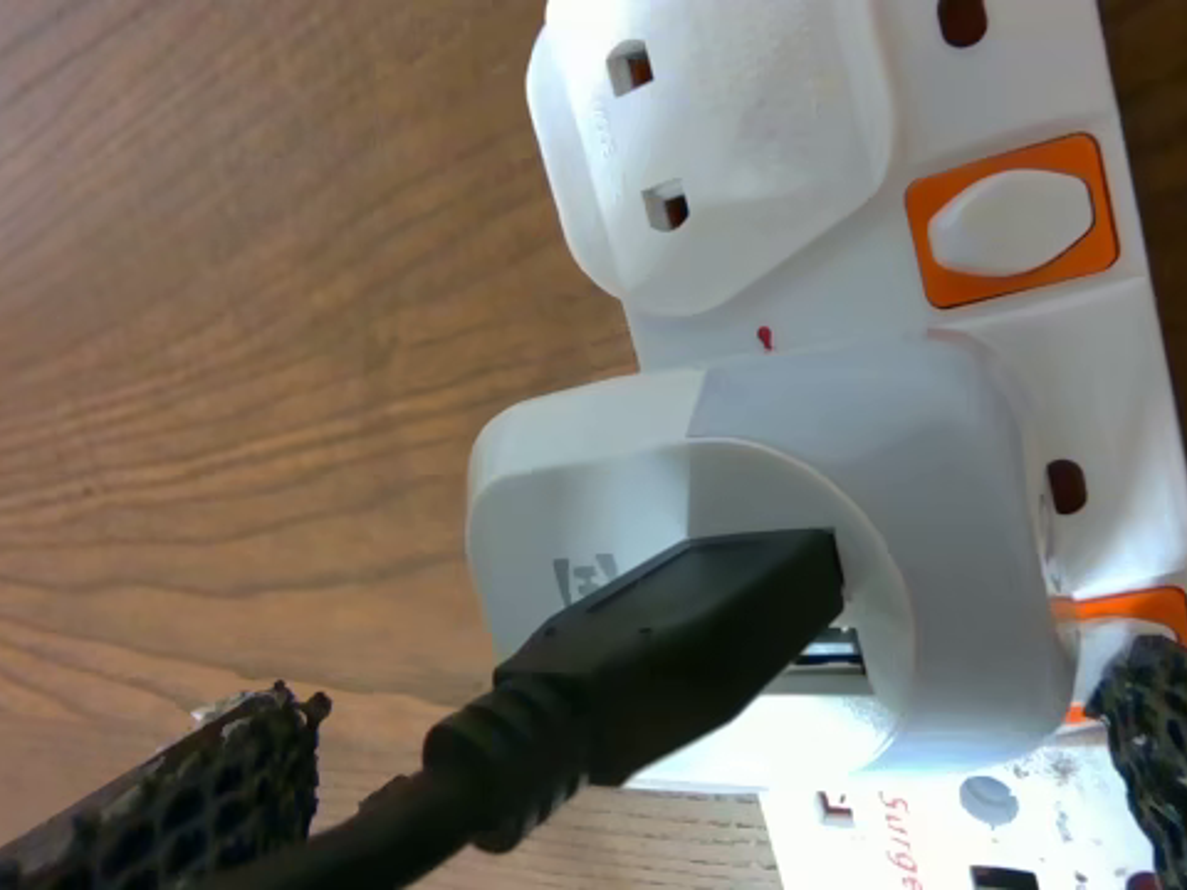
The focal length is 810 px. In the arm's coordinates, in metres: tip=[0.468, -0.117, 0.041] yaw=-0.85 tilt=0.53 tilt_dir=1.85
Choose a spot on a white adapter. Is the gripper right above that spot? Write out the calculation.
White adapter: pixel (842, 174)
Going straight down, the gripper lands at: (681, 735)
Error right in the image: about 0.009 m
Error up in the image: about 0.065 m
Image right, in the arm's axes = (cos(yaw), sin(yaw)) = (cos(-0.85), sin(-0.85)) = (0.660, -0.751)
Image up, in the arm's axes = (-sin(yaw), cos(yaw)) = (0.751, 0.660)
Move = error right * image right + error up * image up = 0.009 * (0.660, -0.751) + 0.065 * (0.751, 0.660) = (0.055, 0.036) m
New position = tip + move = (0.468, -0.117) + (0.055, 0.036) = (0.523, -0.081) m
Length of the move = sqrt(0.055^2 + 0.036^2) = 0.066 m
Lined up (within 0.02 m)? 0.066 >= 0.02, so no
